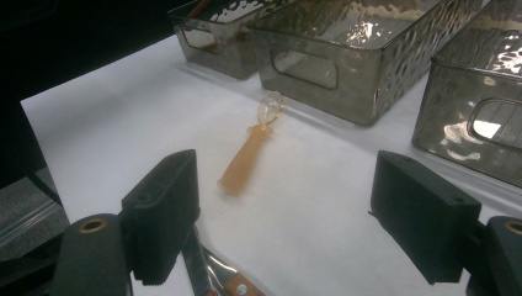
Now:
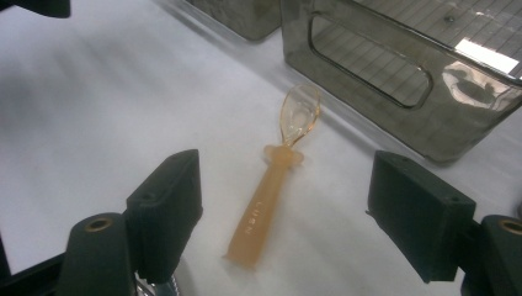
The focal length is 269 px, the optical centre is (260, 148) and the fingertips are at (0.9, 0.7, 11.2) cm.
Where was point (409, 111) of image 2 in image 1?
[334, 92]
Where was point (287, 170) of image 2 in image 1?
[261, 141]
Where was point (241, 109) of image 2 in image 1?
[232, 113]
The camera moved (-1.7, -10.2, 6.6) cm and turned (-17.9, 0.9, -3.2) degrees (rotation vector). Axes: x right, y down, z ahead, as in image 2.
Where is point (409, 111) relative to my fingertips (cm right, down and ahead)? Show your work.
Same point in image 1: (334, 92)
Lens distortion: small
With the camera's turn undone = (334, 92) rotated by (17.9, -0.9, 3.2) degrees = (344, 0)
Parallax in y = 0 - 111 = -111 px
Pixels from centre = 0 - 148 = -148 px
Depth = (focal length × move down - pixels from centre × move ahead) / parallax = (269 × (-10.2) - (-148) × 6.6) / (-111) = (-2743.8 - (-976.8)) / (-111) = -1767 / (-111) = 15.9 cm
Right of the camera = (x - centre x) × depth / focal length = (409 - 260) × 15.9 / 269 = 8.8 cm
Down from the camera = (y - centre y) × depth / focal length = (111 - 148) × 15.9 / 269 = -2.2 cm
From the fingertips = (right, down, depth) - fingertips = (8.8, -2.2, 15.9) - (0.9, 0.7, 11.2) = (7.9, -2.9, 4.7) cm
Between the fingers? no
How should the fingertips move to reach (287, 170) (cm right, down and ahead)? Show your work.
Same point in image 1: (261, 141)
Lens distortion: small
With the camera's turn undone = (261, 141) rotated by (17.9, -0.9, 3.2) degrees = (260, 53)
Parallax in y = 53 - 170 = -117 px
Pixels from centre = 53 - 148 = -95 px
Depth = (focal length × move down - pixels from centre × move ahead) / parallax = (269 × (-10.2) - (-95) × 6.6) / (-117) = (-2743.8 - (-627)) / (-117) = -2116.8 / (-117) = 18.1 cm
Right of the camera = (x - centre x) × depth / focal length = (287 - 260) × 18.1 / 269 = 1.8 cm
Down from the camera = (y - centre y) × depth / focal length = (170 - 148) × 18.1 / 269 = 1.5 cm
From the fingertips = (right, down, depth) - fingertips = (1.8, 1.5, 18.1) - (0.9, 0.7, 11.2) = (0.9, 0.8, 6.9) cm
Between the fingers? no
